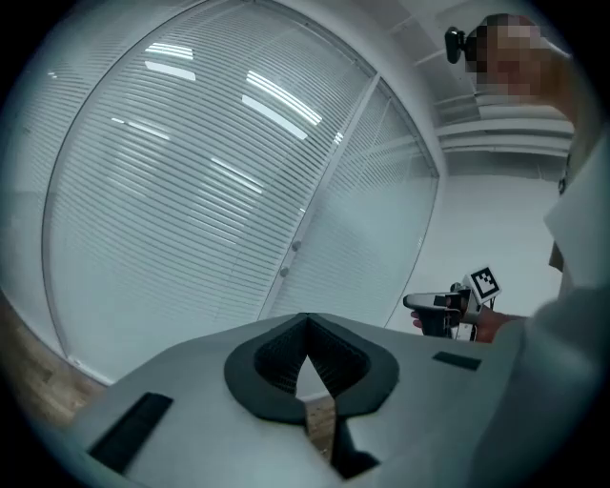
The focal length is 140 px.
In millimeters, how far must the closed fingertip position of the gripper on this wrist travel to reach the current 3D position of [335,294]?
675

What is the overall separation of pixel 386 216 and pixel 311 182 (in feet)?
1.819

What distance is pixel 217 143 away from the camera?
380mm

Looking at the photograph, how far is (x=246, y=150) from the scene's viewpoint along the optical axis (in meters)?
0.427

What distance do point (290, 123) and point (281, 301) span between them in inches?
29.14

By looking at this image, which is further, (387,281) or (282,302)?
(387,281)

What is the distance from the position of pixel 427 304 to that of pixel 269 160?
60.4cm

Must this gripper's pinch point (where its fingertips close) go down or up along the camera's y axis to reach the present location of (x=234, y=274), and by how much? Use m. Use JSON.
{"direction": "down", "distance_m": 0.061}

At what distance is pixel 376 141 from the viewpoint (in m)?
0.689

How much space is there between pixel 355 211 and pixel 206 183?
25.36 inches

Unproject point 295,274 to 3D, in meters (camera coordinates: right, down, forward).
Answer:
(-0.042, 0.134, 0.604)

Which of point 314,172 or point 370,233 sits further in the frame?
point 370,233

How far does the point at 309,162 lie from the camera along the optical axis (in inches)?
21.16

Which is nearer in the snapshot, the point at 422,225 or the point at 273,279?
the point at 273,279

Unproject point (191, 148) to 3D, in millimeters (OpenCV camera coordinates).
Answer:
(-374, -309, 344)

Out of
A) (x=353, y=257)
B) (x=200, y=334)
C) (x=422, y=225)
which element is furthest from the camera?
(x=422, y=225)

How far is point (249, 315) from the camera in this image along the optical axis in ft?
1.755

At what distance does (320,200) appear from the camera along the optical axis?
0.594 m

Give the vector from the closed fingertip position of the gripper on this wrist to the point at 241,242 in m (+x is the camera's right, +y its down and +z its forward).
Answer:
(-0.234, -0.054, 0.372)

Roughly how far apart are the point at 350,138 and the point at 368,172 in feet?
0.654

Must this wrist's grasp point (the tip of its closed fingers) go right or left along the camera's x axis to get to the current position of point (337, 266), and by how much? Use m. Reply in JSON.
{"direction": "right", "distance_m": 0.152}

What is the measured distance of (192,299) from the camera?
42.6cm

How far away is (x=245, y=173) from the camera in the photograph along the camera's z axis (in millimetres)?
445

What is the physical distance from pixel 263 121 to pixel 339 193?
1.420 ft

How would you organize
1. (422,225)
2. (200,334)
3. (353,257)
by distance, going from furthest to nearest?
1. (422,225)
2. (353,257)
3. (200,334)

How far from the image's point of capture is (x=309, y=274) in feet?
2.082

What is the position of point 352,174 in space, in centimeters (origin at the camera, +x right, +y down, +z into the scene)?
(22.6, -33.3, 64.7)
